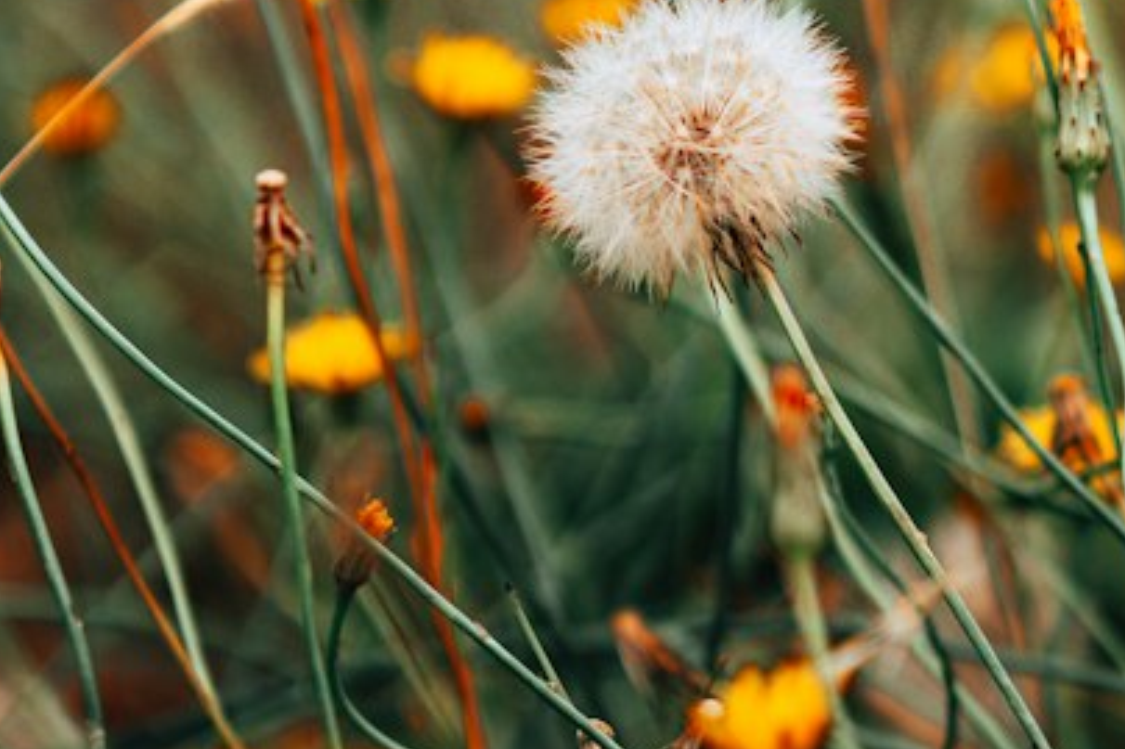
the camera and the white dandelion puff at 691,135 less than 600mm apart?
Yes.
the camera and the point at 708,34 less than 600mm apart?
Yes.
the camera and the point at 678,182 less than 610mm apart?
Yes.
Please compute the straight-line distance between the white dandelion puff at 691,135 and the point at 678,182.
0.5cm.
